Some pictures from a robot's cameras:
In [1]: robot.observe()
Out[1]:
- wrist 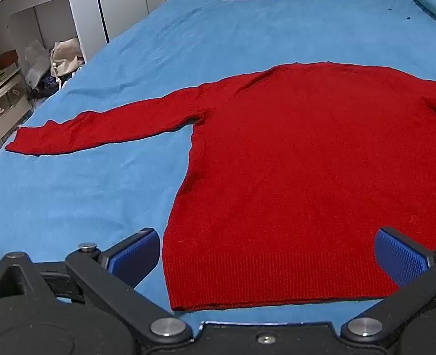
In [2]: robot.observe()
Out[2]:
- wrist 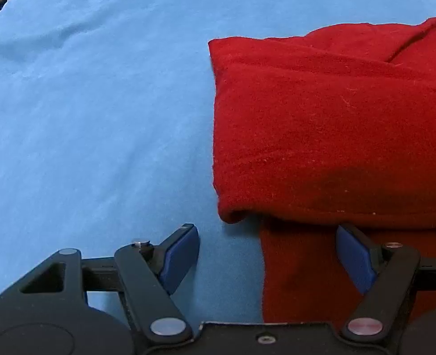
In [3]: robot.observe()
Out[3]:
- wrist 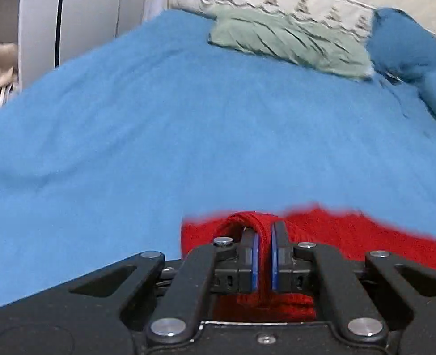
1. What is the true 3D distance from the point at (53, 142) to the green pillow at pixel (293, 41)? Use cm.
Roughly 95.0 cm in a straight line.
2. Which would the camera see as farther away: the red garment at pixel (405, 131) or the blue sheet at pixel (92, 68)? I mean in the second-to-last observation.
The blue sheet, I'd say.
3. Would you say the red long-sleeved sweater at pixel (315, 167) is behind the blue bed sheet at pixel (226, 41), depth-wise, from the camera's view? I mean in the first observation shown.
no
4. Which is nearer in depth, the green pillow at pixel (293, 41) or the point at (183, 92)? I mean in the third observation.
The nearer one is the point at (183, 92).
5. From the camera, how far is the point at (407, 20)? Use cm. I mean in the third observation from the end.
I'd say 89.9 cm.
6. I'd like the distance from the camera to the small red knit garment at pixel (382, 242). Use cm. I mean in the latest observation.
The depth is 44.3 cm.
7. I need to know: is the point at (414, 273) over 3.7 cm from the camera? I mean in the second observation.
yes
